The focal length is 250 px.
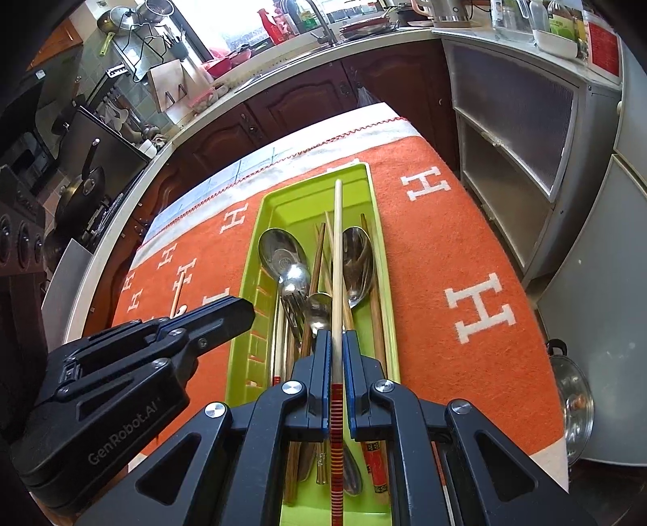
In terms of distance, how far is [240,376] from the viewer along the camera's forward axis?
16.1 cm

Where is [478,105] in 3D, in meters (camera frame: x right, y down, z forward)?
(0.454, -0.542, 0.547)

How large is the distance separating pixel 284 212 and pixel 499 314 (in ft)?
0.762

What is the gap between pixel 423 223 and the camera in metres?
0.219

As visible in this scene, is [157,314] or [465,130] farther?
[465,130]

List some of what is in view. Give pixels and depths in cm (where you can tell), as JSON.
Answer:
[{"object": "tray", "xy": [316, 178], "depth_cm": 23.8}, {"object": "pale chopstick", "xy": [338, 251]}, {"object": "steel pot", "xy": [574, 401]}]

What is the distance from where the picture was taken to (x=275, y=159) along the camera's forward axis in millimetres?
402

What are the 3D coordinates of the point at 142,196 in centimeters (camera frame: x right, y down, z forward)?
(-61.8, -26.0, 59.1)

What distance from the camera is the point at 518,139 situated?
0.438m

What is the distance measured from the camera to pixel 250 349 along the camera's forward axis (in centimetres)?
17.9

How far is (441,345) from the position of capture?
159mm

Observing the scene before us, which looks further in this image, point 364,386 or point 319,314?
point 319,314

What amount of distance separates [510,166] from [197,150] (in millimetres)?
1123

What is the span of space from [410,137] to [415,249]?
0.655 feet

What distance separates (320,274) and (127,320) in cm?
41.5

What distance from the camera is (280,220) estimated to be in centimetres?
26.9

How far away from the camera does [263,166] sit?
0.404 meters

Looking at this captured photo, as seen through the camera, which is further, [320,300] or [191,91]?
[191,91]
